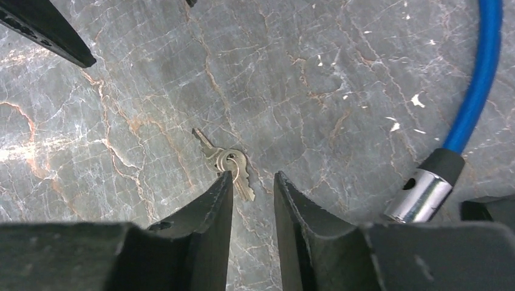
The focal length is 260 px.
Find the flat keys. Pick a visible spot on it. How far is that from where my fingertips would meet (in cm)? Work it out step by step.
Where the fingertips would meet: at (253, 175), depth ≈ 15.0 cm
Flat keys: at (214, 151), depth ≈ 20.0 cm
Forward = object depth - fingertip depth = 20.0 - 15.0 = 5.0 cm
Right of the fingertips ≈ -3.1 cm
Down from the fingertips ≈ -1.3 cm
Distance = √(forward² + right² + down²) = √(5.0² + (-3.1)² + (-1.3)²) = 6.0 cm
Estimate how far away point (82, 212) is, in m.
0.20
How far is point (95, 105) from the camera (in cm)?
21.0
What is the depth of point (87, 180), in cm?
20.6
